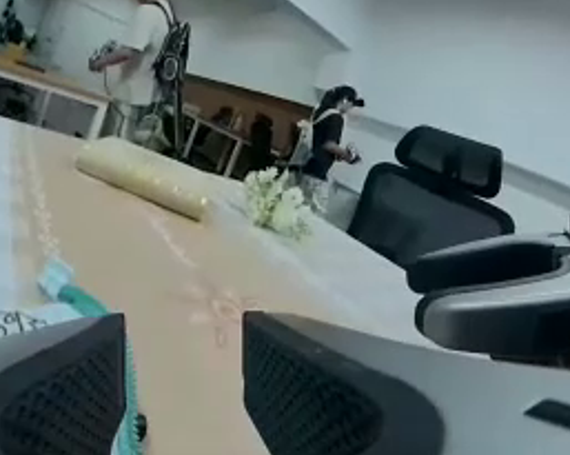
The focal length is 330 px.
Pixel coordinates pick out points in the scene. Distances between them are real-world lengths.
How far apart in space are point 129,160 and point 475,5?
12.794 feet

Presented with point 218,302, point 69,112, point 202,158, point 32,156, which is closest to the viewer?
point 218,302

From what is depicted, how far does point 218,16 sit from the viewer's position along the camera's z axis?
4.86m

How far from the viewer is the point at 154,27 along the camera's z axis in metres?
1.74

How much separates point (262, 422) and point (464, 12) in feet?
13.39

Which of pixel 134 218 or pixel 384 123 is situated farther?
pixel 384 123

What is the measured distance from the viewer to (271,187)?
26.20 inches

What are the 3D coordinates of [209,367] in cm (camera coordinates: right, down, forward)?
(-5.3, 10.8, 25.1)

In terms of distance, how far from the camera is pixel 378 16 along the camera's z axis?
3.56 m

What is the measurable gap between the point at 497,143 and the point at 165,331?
11.191ft

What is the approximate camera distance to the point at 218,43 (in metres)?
4.95

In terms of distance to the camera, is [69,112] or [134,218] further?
[69,112]

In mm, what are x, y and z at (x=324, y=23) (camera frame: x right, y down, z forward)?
(527, -2122, 3228)

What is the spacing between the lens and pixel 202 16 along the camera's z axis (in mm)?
4953

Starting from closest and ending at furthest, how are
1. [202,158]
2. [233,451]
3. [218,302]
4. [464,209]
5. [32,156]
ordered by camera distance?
[233,451], [218,302], [32,156], [464,209], [202,158]

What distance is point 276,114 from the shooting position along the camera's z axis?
4.45m

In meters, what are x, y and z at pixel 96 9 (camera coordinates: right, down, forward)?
(-2.819, -3.389, 3.931)

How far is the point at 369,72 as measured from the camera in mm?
3631

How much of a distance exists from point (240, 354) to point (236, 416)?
0.07 m

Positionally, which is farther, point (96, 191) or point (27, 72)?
point (27, 72)

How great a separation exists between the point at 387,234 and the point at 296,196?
0.65 meters

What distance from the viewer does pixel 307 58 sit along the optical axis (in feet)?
13.55

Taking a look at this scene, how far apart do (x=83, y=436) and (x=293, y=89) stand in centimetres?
458.7
